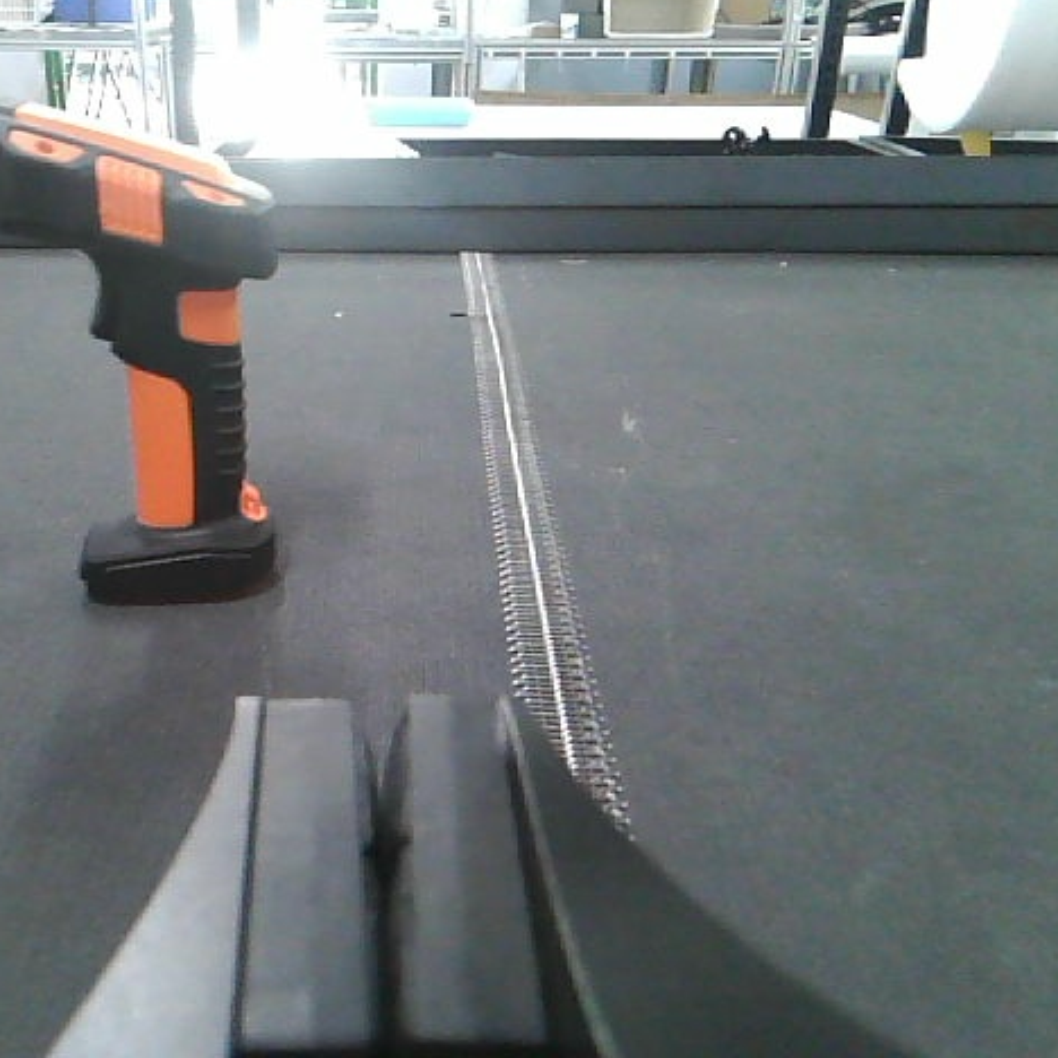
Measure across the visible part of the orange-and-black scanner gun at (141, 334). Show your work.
Actual size ≈ 16.6 cm
Endpoints: (124, 134), (165, 601)
Size in the image = √((165 - 124)² + (601 - 134)²) = 469 px
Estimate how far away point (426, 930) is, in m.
0.080
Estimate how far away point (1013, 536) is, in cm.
47.9
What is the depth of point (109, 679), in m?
0.384
